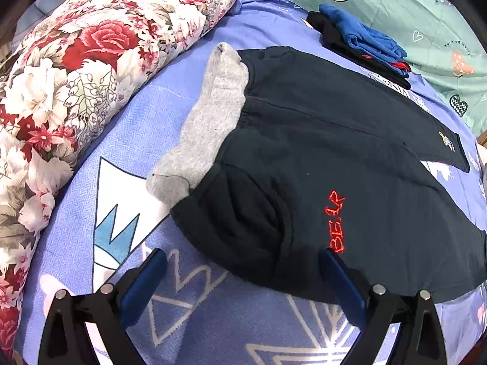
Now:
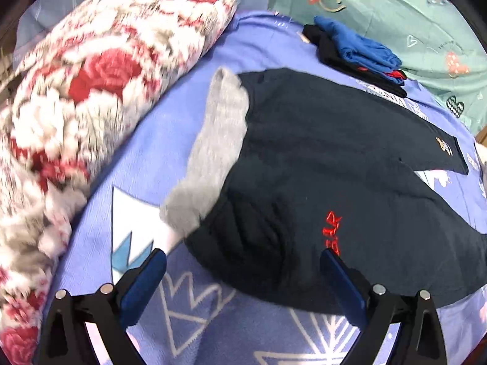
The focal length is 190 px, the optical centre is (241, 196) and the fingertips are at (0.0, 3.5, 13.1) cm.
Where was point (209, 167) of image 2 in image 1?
[202, 137]
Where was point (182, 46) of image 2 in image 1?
[183, 21]
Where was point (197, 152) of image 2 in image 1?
[190, 123]
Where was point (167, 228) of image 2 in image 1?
[154, 200]
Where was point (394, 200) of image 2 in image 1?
[397, 184]
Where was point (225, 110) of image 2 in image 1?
[223, 82]
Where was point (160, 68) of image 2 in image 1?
[158, 41]
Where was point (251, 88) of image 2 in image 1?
[251, 64]
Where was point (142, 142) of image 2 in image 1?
[135, 114]
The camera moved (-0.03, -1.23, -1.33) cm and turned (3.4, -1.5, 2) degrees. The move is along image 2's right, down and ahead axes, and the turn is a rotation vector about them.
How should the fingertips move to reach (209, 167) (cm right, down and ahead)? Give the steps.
Same point in image 1: (202, 137)
Lens distortion: too large to triangulate
Depth by eye ≈ 15.1 cm
Right of the camera = (x - centre x) · depth / focal length = (209 - 241) · 15.1 / 190 = -2.5 cm
Down from the camera = (y - centre y) · depth / focal length = (167 - 196) · 15.1 / 190 = -2.3 cm
Offset = (right, down, depth) - fingertips = (-2.5, -2.3, 15.1) - (0.0, 3.5, 13.1) = (-2.5, -5.8, 2.0) cm
Between the fingers? no
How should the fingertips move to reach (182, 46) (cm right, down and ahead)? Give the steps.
Same point in image 1: (183, 21)
Lens distortion: too large to triangulate
Depth by eye ≈ 18.9 cm
Right of the camera ≈ -8.0 cm
Down from the camera ≈ -20.4 cm
Offset = (right, down, depth) - fingertips = (-8.0, -20.4, 18.9) - (0.0, 3.5, 13.1) = (-8.0, -23.9, 5.8) cm
Between the fingers? no
